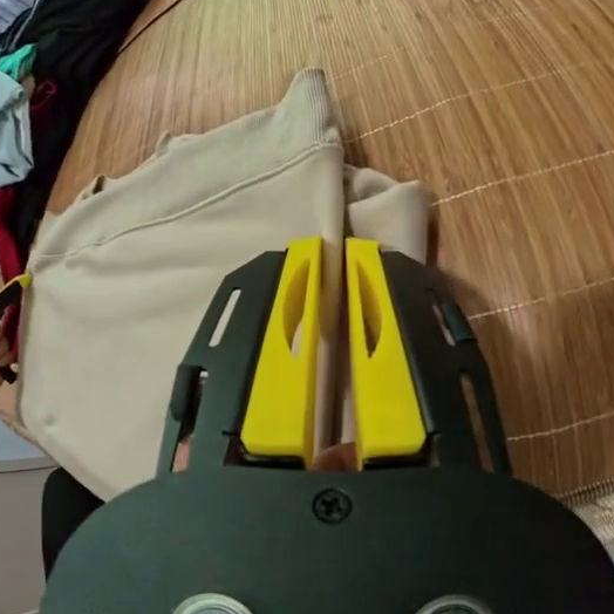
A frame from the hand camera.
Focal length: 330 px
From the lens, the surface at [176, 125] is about 377 mm away.
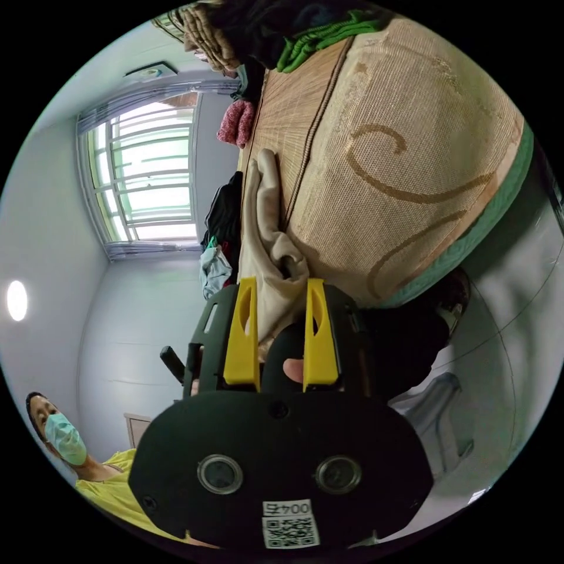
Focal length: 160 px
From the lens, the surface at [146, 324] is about 2213 mm away.
